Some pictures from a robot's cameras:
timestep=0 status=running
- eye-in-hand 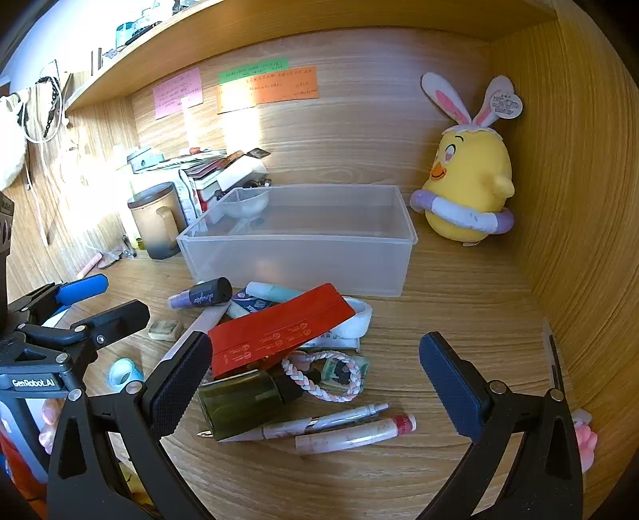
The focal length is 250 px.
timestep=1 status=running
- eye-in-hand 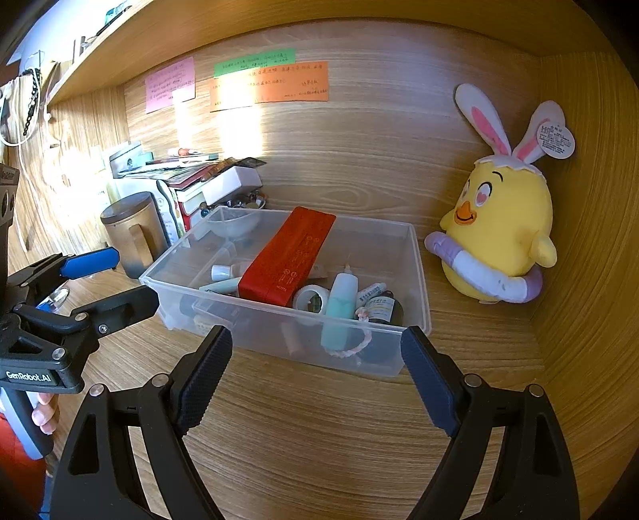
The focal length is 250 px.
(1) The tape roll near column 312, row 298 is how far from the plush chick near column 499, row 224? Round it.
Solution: 21 cm
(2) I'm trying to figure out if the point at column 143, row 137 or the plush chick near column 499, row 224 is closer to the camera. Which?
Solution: The plush chick near column 499, row 224
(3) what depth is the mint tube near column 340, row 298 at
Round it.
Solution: 22 cm
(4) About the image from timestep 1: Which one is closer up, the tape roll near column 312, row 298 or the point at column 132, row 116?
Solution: The tape roll near column 312, row 298
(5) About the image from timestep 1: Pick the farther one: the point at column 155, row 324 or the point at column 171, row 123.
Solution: The point at column 171, row 123
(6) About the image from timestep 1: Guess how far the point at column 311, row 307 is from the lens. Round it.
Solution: 24 cm
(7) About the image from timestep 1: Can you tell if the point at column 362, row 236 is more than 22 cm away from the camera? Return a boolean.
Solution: True
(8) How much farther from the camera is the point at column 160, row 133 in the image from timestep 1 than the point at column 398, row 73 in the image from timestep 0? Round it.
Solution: 8 cm
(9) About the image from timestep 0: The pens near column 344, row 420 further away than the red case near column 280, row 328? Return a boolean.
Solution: False
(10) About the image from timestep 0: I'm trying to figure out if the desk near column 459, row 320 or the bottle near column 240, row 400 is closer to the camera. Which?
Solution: The bottle
